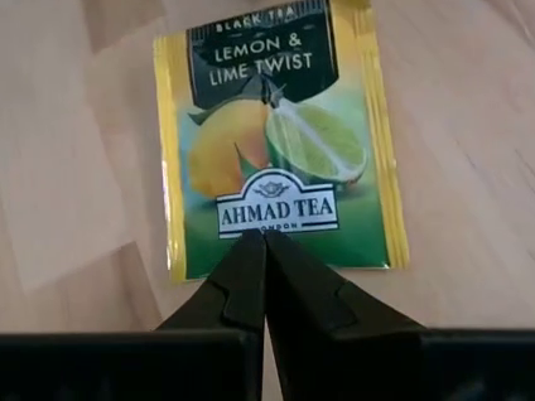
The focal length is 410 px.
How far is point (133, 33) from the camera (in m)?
0.143
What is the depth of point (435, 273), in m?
0.100
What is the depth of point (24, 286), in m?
0.132
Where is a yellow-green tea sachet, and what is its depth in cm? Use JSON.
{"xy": [279, 162], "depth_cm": 11.2}
